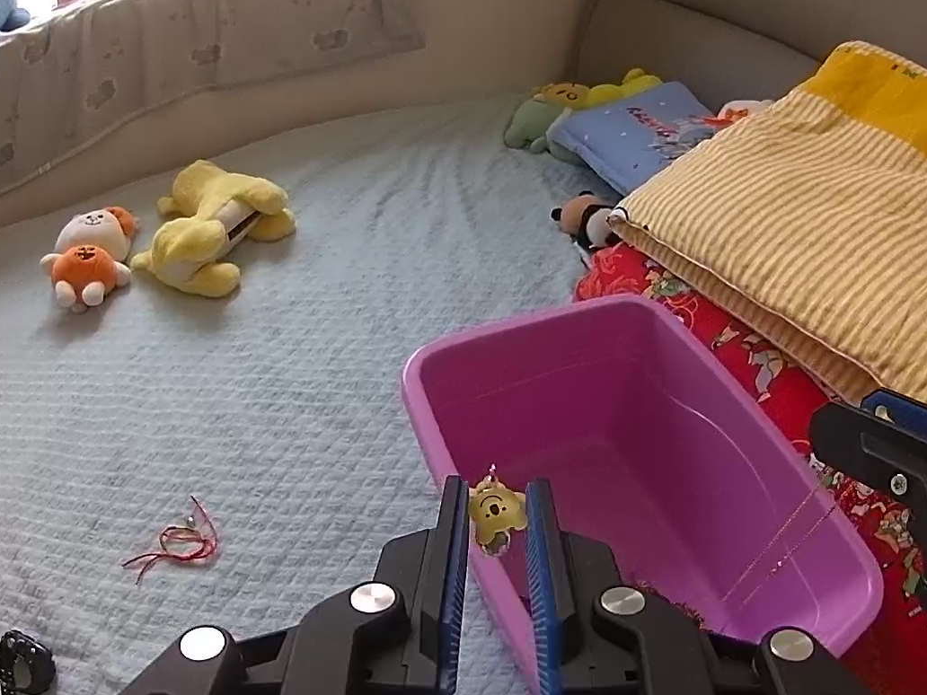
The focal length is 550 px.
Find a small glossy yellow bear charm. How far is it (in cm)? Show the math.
Pixel: (498, 510)
Endpoints: (471, 490), (511, 531)
Apparent size = √((511 − 471)² + (531 − 490)²) = 57 px
Actual size ≈ 1.4 cm
Distance from the camera = focal length × actual size / apparent size = 550 × 1.4 / 57 = 13.5 cm
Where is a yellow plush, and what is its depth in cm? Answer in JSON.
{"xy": [225, 206], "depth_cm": 75.5}
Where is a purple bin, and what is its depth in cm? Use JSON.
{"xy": [598, 397], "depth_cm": 57.1}
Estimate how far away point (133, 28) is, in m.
0.773
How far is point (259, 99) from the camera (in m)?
1.047
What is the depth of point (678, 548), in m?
0.523
